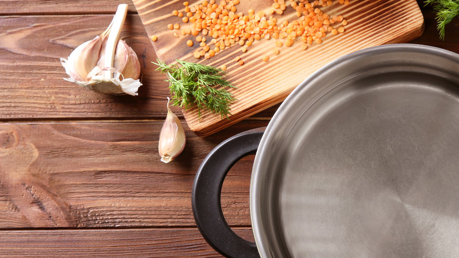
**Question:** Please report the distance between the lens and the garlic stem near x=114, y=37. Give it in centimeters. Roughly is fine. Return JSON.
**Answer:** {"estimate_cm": 33}

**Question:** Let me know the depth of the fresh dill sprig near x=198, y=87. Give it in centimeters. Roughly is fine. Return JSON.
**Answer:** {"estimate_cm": 32}

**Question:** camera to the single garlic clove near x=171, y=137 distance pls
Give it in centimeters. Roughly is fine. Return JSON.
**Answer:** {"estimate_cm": 32}

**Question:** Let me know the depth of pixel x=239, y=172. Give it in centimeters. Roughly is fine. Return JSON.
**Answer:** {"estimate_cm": 34}

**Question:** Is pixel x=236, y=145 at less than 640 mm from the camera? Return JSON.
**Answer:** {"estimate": true}

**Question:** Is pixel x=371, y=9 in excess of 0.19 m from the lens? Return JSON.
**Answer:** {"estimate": true}

